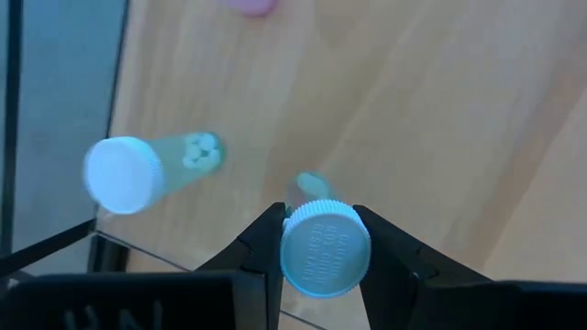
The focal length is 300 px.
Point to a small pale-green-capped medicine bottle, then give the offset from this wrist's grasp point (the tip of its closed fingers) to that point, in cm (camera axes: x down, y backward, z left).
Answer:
(325, 249), offset (0.4, 2.8, 0.2)

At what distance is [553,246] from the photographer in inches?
6.84

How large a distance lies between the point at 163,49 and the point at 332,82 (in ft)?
0.283

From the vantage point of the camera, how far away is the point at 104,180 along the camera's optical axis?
3.87 inches

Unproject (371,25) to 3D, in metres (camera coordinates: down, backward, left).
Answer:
(-0.062, -0.128, -0.033)

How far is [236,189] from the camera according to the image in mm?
158

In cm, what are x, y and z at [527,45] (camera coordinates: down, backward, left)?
(-5.0, -11.9, -9.4)

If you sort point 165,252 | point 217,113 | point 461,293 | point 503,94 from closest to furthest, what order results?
point 461,293
point 503,94
point 217,113
point 165,252

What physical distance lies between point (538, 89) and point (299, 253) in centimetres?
12.1

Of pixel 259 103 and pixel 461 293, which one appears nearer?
pixel 461 293

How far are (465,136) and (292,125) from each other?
0.257 feet

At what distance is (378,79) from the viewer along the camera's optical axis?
0.132 m

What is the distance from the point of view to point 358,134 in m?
0.139

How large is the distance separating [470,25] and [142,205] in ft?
0.474

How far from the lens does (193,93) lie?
0.493 feet

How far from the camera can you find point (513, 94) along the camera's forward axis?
0.123 m

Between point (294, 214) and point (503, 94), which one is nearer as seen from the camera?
point (294, 214)

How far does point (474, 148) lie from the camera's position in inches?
5.14
